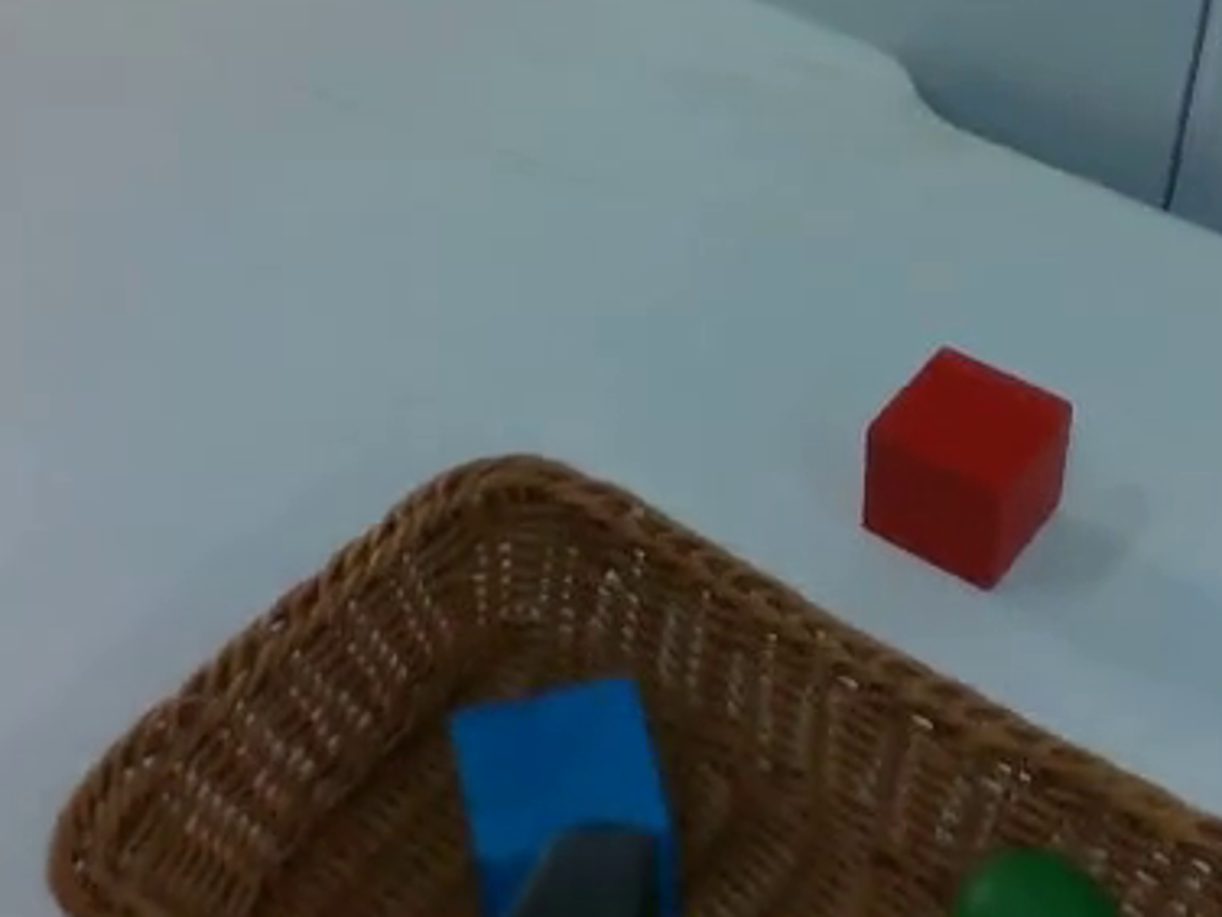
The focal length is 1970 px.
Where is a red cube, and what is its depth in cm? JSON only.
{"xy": [970, 447], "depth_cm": 61.6}
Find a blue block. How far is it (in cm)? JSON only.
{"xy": [560, 759], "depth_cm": 50.7}
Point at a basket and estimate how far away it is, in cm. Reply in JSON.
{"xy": [264, 853], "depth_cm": 54.0}
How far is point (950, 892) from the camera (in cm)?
53.7
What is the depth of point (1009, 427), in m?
0.62
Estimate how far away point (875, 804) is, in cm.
54.7
